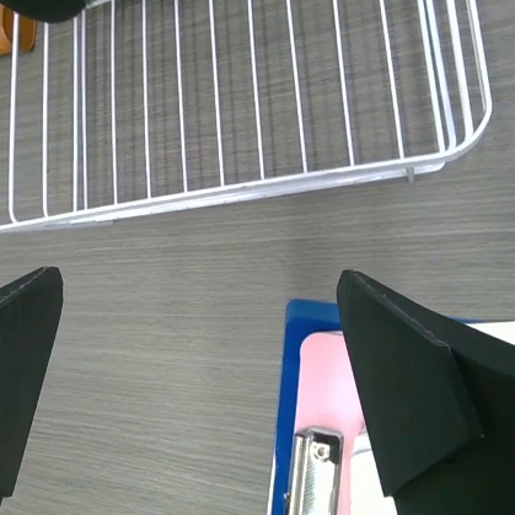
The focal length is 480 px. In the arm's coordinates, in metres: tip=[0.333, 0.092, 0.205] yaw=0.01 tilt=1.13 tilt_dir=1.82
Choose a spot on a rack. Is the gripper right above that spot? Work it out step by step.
Rack: at (309, 59)
Where the gripper would land: (330, 299)
Gap right in the image ~ -0.005 m
Gap up in the image ~ 0.170 m
Image right, in the arm's axes = (cos(yaw), sin(yaw)) = (cos(0.01), sin(0.01)) = (1.000, 0.010)
Image up, in the arm's axes = (-sin(yaw), cos(yaw)) = (-0.010, 1.000)
Move = gap right * image right + gap up * image up = -0.005 * (1.000, 0.010) + 0.170 * (-0.010, 1.000) = (-0.007, 0.170) m
Target = tip + move = (0.333, 0.092) + (-0.007, 0.170) = (0.326, 0.262) m
Distance to move = sqrt((-0.007)**2 + 0.170**2) = 0.170 m
Lined up (within 0.02 m)? 0.170 >= 0.02, so no
